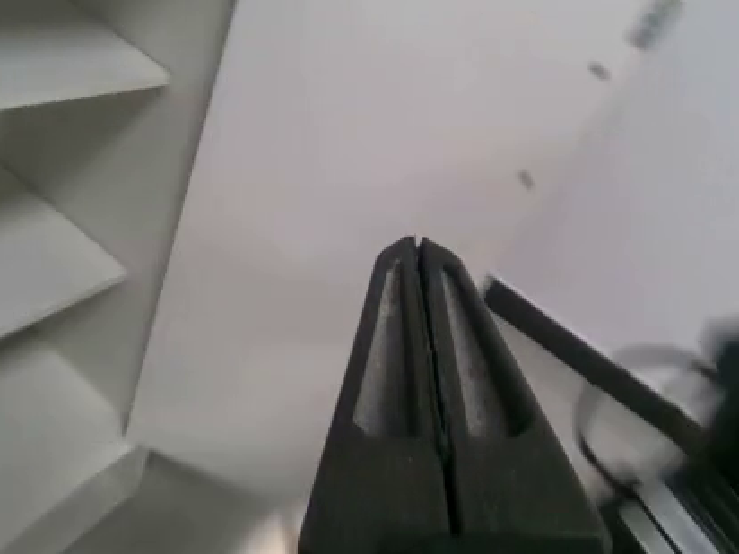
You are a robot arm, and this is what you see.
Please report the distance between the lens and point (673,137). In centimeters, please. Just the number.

115.2

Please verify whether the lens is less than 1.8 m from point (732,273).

yes

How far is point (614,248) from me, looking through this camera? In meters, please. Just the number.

1.253

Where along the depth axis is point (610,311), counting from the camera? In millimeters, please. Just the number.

1301

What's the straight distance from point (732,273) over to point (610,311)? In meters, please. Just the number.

0.250

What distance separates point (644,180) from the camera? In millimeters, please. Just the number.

1203

